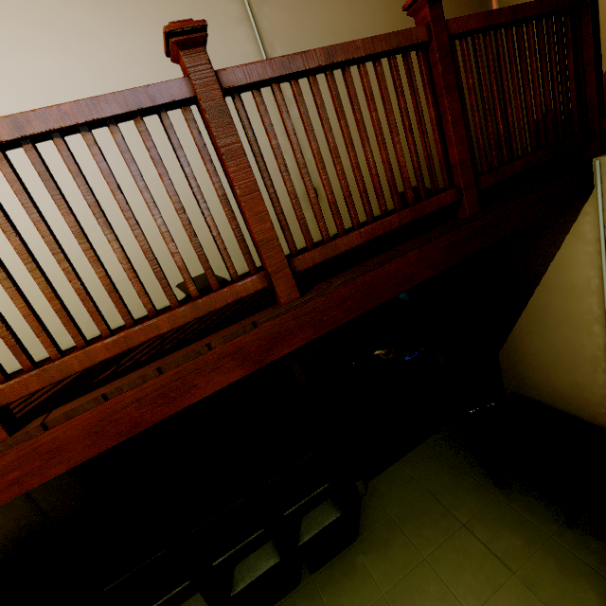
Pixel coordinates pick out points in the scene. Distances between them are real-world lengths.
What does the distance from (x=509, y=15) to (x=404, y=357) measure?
4217 mm

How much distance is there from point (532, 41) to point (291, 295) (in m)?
1.98

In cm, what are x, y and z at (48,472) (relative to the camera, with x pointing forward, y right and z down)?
(110, -92, 61)

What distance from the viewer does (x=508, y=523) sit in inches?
114

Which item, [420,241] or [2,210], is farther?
[420,241]

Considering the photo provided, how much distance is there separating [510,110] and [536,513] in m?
3.47

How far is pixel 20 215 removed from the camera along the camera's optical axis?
82.8 inches

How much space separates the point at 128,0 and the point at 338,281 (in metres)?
2.59

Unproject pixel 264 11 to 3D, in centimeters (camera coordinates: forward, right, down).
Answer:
(248, -31, -239)

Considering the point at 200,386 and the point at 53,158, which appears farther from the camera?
the point at 53,158

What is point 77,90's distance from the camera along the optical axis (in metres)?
2.12

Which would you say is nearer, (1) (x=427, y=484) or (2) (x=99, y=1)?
(2) (x=99, y=1)

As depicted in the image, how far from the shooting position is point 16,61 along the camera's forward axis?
1.98 m

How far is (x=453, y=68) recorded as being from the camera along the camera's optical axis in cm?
149

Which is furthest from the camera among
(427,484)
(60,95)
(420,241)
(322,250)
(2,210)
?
(427,484)

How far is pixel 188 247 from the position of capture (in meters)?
2.54

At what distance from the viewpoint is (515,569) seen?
8.43ft

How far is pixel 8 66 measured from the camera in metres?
1.97

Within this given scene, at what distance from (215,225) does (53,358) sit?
75cm

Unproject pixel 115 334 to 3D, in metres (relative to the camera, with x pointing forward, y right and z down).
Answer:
(1.14, -0.71, 0.12)

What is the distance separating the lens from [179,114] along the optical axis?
2367 millimetres

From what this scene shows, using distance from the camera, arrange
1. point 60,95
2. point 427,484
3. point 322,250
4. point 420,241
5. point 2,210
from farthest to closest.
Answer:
point 427,484 > point 60,95 > point 420,241 > point 322,250 > point 2,210

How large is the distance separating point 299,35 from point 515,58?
1.81 m
